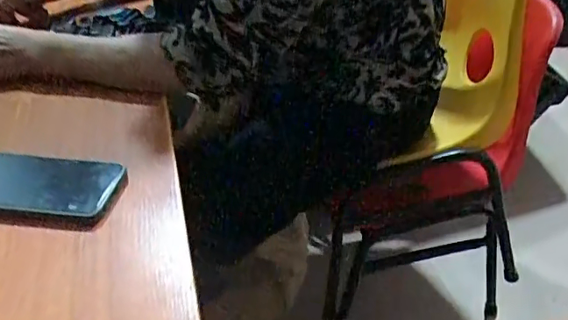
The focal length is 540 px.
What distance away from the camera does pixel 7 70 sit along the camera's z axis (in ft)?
2.235

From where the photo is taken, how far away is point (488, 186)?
86.3 centimetres

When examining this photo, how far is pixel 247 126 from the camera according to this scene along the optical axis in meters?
0.727

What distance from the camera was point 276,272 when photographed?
97.9 cm

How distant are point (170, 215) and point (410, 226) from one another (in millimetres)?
548

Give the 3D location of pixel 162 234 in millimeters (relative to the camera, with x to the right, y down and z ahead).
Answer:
(-103, 63, 454)

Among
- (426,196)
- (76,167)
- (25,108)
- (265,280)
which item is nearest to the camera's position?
(76,167)

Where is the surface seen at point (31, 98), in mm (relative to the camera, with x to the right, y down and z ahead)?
(-296, -72, 635)

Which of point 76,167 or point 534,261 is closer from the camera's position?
point 76,167

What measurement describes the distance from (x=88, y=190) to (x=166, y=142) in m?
0.104

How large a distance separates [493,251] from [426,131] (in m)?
0.282

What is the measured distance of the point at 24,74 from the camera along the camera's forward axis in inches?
26.92

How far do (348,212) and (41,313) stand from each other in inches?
21.98

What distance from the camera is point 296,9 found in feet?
2.183

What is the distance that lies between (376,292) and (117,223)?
625mm

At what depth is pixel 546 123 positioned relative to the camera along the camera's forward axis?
167.4 cm

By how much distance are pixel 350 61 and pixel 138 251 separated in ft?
1.327

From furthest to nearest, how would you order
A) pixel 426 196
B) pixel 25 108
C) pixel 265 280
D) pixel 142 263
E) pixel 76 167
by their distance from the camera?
pixel 265 280
pixel 426 196
pixel 25 108
pixel 76 167
pixel 142 263

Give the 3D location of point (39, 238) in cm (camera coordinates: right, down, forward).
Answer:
(-21.4, 6.8, 46.8)

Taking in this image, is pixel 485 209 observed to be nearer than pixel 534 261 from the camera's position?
Yes

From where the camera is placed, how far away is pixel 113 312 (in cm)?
40.3

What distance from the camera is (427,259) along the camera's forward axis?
0.938 m
